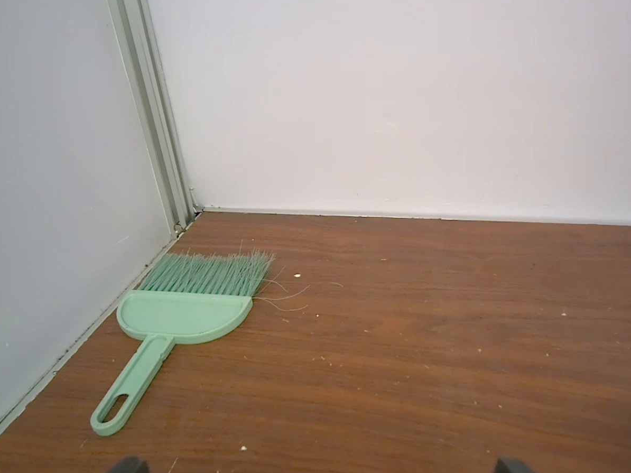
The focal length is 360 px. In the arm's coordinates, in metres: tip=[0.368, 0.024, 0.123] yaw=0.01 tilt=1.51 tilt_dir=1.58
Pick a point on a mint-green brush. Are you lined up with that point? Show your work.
Mint-green brush: pixel (187, 314)
Spot straight below the gripper: below the image
Gap right in the image ≈ -0.117 m
Gap up in the image ≈ 0.197 m
Image right, in the arm's axes = (cos(yaw), sin(yaw)) = (cos(0.01), sin(0.01)) = (1.000, 0.010)
Image up, in the arm's axes = (-sin(yaw), cos(yaw)) = (-0.010, 1.000)
Move = gap right × image right + gap up × image up = -0.117 × (1.000, 0.010) + 0.197 × (-0.010, 1.000) = (-0.119, 0.196) m
Target = tip + move = (0.368, 0.024) + (-0.119, 0.196) = (0.249, 0.220) m
Distance to move = √((-0.119)² + 0.196²) = 0.229 m
Lined up (within 0.02 m)? 0.229 ≥ 0.02, so no
